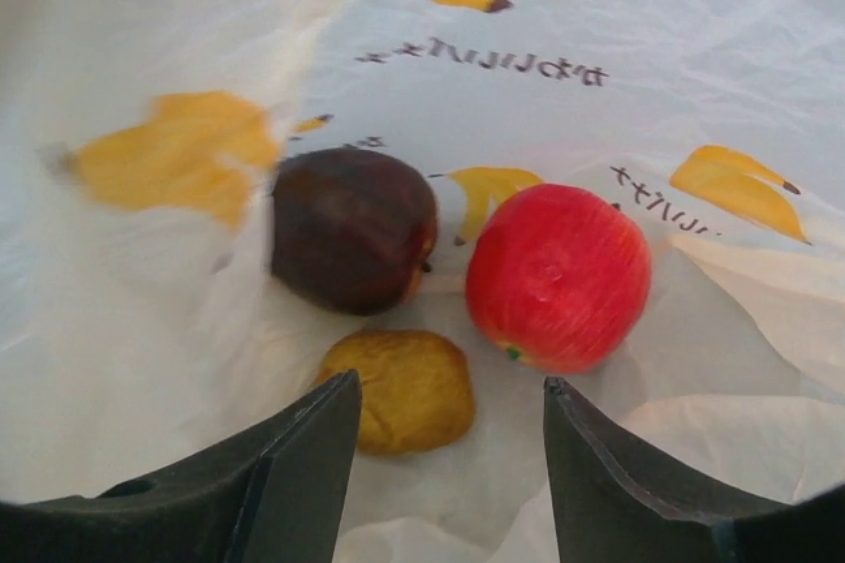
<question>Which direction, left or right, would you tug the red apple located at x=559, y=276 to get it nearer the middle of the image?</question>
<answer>left</answer>
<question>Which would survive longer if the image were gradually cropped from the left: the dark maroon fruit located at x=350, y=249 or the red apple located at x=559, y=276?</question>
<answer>the red apple</answer>
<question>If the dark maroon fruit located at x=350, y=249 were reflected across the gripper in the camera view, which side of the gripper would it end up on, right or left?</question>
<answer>right</answer>
